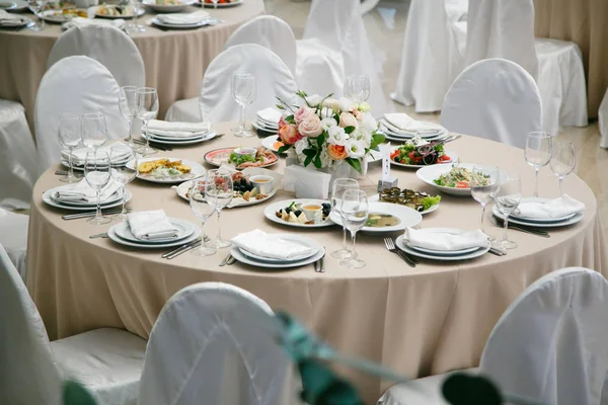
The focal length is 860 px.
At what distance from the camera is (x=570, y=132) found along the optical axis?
20.3ft

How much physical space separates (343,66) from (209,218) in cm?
342

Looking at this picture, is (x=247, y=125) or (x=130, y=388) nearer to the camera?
(x=130, y=388)

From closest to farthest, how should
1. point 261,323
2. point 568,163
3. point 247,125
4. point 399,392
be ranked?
point 261,323, point 399,392, point 568,163, point 247,125

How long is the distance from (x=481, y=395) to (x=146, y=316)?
193 cm

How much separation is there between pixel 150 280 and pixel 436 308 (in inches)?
29.3

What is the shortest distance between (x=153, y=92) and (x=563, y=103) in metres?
4.02

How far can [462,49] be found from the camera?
6582mm

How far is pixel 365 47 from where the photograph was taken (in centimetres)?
588

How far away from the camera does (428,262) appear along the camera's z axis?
2.21m

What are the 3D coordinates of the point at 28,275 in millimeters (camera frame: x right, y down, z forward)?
(-901, 241, 2811)

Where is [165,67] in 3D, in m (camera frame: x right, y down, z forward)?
(-0.80, -0.78, 4.97)

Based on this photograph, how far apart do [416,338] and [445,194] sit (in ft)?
2.18

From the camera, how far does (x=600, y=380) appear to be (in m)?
2.05

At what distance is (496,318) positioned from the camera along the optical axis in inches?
90.3

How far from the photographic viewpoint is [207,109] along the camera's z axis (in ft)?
13.9

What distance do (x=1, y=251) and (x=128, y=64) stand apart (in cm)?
257

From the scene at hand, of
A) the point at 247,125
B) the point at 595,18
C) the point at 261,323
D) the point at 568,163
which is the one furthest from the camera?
the point at 595,18

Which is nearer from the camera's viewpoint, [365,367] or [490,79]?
[365,367]

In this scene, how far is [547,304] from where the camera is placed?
6.23 ft

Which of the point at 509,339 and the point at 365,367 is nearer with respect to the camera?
the point at 365,367

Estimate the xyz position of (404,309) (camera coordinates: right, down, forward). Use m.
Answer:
(0.25, 0.27, 2.16)

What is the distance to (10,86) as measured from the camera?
4840mm
